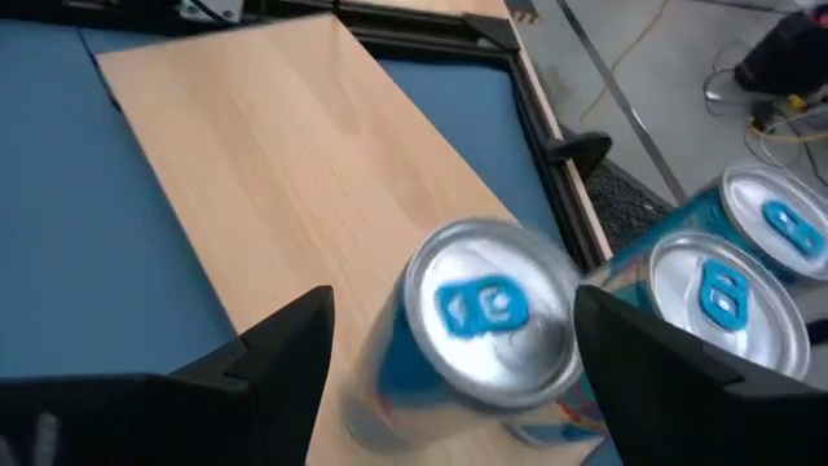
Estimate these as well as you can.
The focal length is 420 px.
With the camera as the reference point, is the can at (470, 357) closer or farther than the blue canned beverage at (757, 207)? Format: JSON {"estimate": "closer"}
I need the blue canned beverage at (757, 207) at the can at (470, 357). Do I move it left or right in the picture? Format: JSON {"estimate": "left"}
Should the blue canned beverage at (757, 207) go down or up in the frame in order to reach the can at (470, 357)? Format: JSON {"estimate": "down"}
